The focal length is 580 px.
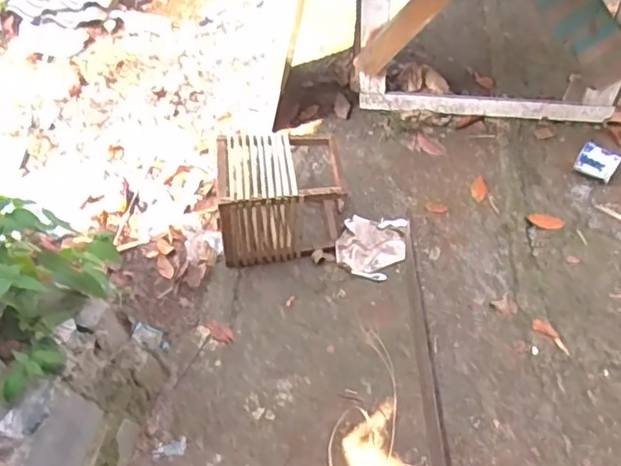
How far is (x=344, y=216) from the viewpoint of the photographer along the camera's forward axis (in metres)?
1.925

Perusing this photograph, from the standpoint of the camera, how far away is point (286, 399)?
154.0 centimetres

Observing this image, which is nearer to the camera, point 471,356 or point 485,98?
point 471,356

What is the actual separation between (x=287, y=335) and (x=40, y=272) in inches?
26.56

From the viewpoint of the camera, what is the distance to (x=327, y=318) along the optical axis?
1683 mm

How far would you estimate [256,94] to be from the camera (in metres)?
2.437

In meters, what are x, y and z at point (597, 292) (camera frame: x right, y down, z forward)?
(0.847, 0.175, 1.682)

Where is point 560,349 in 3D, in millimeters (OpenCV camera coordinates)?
(680, 317, 1557)

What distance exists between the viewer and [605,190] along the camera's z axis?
197.0 cm

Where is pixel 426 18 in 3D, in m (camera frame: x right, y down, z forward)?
(0.384, -0.712, 1.906)

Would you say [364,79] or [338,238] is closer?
[338,238]

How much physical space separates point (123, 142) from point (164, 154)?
0.161 metres

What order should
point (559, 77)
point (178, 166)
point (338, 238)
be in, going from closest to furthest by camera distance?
point (338, 238)
point (178, 166)
point (559, 77)

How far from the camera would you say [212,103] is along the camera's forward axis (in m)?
2.395

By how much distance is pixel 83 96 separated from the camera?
2.367m

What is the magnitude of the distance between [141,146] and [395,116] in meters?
0.971

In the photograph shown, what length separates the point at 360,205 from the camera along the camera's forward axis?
2012 millimetres

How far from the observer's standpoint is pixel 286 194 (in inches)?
64.34

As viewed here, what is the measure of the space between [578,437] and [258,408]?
0.811 meters

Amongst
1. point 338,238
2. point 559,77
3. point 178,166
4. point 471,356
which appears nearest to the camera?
point 471,356

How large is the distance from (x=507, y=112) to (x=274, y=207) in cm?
109.1

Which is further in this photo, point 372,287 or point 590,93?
point 590,93

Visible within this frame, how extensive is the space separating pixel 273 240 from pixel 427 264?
495mm
